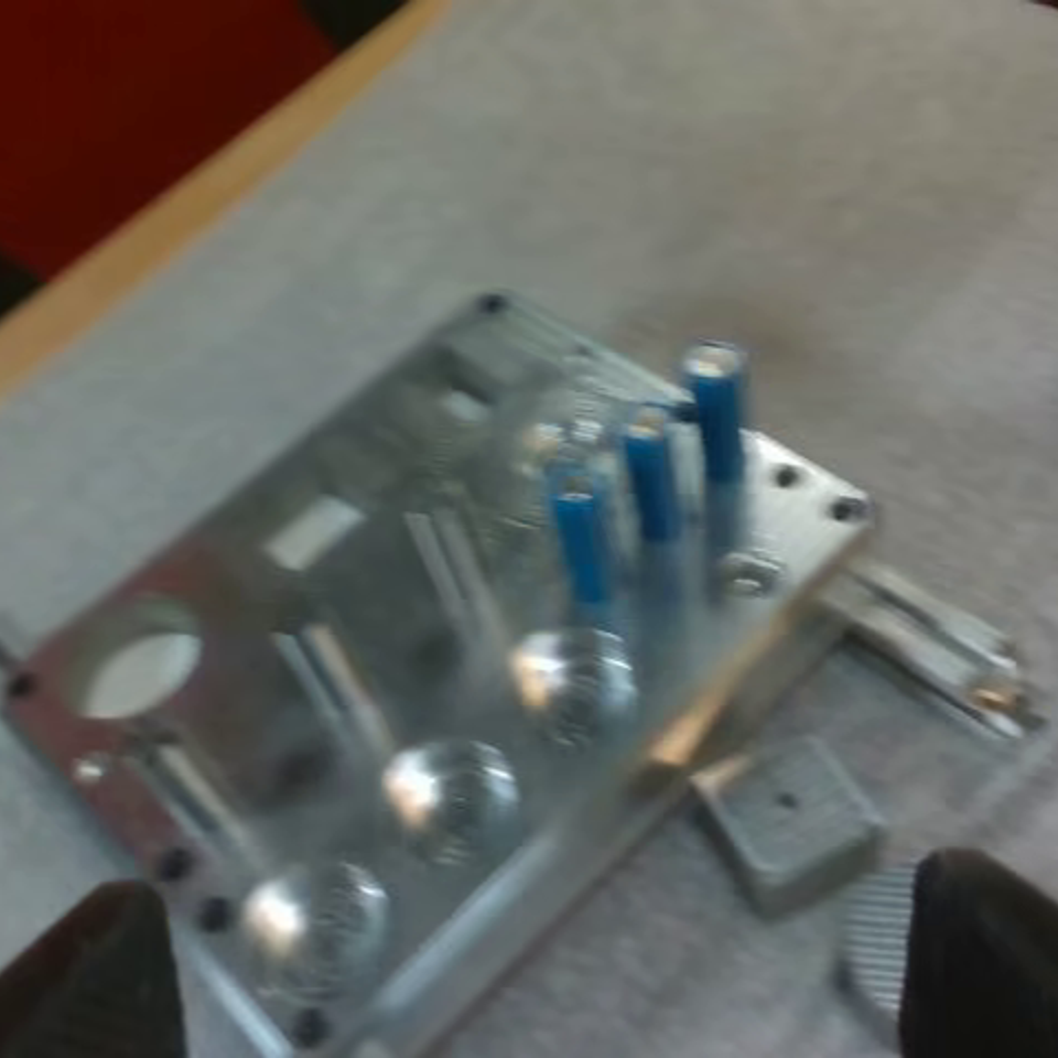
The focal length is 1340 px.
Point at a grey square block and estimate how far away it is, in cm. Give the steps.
Position in the image: (792, 821)
Edges: (751, 754), (834, 887)
Span in the image = √((834 - 751)² + (887 - 754)²) = 157 px
Physical span ≈ 4.5 cm
Distance = focal length · physical span / span in the image = 1340 · 4.5 / 157 = 38.4 cm
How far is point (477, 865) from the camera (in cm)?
37.8
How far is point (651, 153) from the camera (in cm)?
64.0
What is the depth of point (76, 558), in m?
0.56
